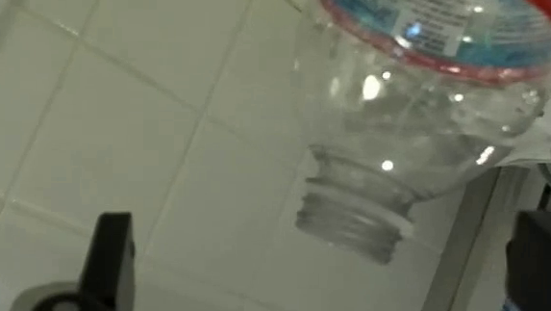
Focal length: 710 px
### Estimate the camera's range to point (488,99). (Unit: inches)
Point (488,99) is at a depth of 6.5 in.

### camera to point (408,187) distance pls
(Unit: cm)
Point (408,187) lies at roughly 17.0 cm from the camera.

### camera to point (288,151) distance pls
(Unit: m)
Relative to the camera, point (288,151) sits at a depth of 0.569 m.

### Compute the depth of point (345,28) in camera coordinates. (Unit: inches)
Relative to the camera, point (345,28) sits at a depth of 6.6 in.

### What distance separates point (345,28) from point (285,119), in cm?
The distance separating point (345,28) and point (285,119) is roughly 39.4 cm.

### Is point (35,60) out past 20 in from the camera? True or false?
False

